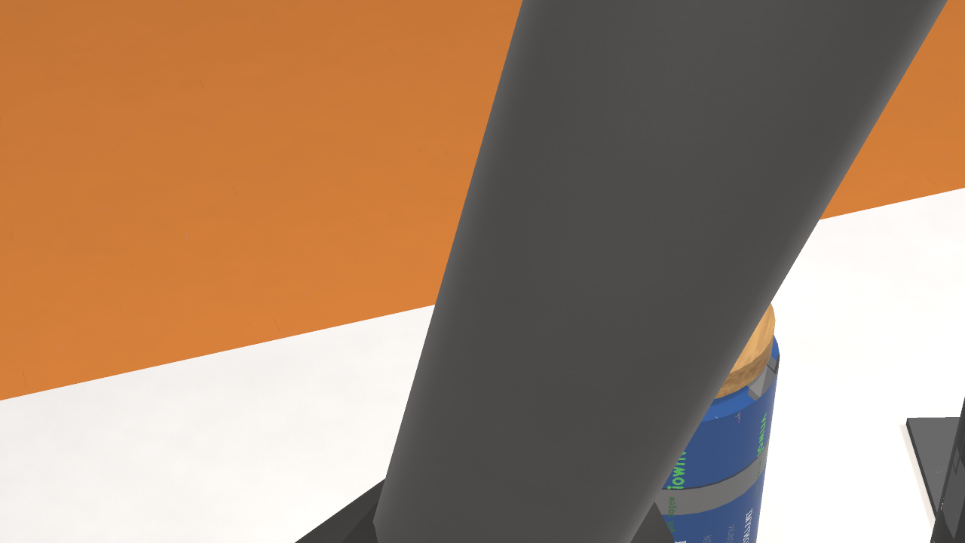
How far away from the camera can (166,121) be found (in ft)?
6.986

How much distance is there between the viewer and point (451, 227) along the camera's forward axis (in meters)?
1.901

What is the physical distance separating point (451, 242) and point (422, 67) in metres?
0.454

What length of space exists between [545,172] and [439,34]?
6.871 feet

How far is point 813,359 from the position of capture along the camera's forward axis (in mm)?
752

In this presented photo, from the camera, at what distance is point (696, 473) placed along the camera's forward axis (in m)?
0.559

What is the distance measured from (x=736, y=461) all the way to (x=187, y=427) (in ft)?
0.970

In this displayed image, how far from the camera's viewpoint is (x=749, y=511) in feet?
1.949

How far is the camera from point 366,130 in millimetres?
2095

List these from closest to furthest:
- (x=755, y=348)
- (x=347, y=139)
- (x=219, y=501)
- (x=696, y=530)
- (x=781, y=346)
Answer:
(x=755, y=348) → (x=696, y=530) → (x=219, y=501) → (x=781, y=346) → (x=347, y=139)

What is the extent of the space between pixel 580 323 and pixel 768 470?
1.465 feet

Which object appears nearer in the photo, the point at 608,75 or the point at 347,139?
the point at 608,75

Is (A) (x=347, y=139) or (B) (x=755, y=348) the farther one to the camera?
(A) (x=347, y=139)

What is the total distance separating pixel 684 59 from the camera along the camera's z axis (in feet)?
0.714

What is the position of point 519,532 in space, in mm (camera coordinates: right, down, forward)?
(8, 59, 328)

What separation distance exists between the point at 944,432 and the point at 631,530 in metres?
0.398

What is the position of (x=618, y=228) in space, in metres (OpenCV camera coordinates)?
(0.023, -0.007, 0.248)

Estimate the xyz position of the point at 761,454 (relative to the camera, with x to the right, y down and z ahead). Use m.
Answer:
(0.111, 0.073, 0.579)

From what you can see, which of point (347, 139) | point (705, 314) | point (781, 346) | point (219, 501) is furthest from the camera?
point (347, 139)

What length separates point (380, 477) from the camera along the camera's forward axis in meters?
0.695

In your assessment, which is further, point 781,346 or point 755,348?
point 781,346

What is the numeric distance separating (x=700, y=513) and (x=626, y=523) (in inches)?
9.69

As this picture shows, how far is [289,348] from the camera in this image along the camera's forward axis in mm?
772
